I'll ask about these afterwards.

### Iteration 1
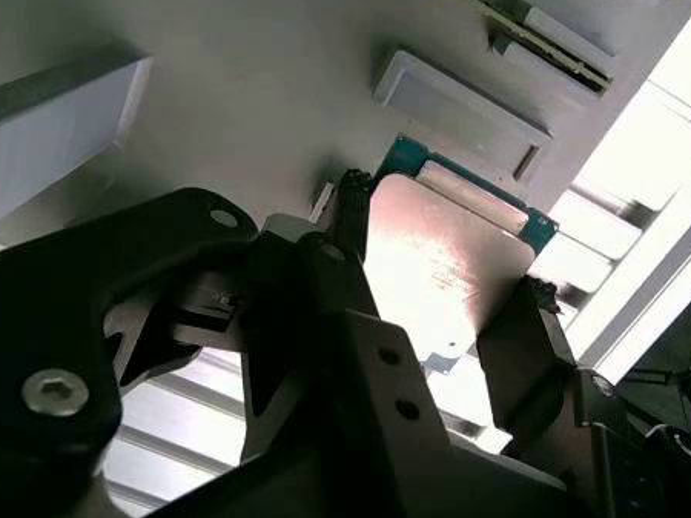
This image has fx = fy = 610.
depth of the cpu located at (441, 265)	15 centimeters.

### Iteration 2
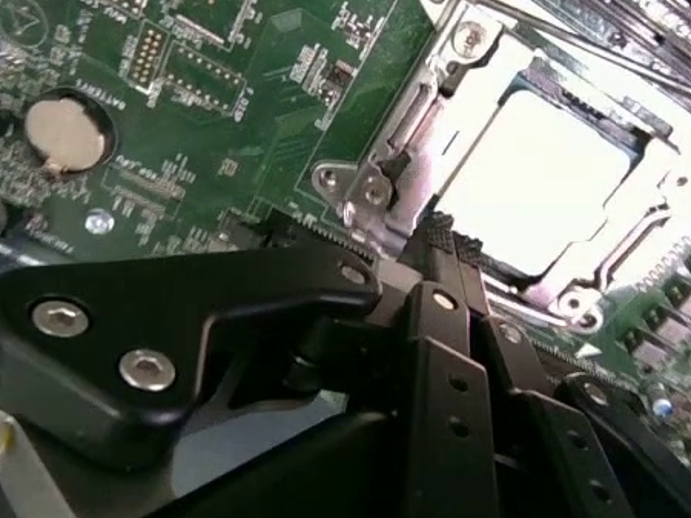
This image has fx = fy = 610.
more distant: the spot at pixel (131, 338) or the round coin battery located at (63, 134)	The round coin battery located at (63, 134).
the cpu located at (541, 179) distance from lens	16 centimeters.
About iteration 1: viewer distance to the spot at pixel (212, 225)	11 centimeters.
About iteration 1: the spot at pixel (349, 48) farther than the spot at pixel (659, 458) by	10 centimeters.
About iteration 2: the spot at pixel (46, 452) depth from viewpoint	7 centimeters.
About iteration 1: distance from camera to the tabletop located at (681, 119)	20 centimeters.
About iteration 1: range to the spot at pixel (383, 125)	21 centimeters.
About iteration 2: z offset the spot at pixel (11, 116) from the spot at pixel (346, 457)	9 centimeters.
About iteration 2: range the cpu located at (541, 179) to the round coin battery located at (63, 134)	13 centimeters.
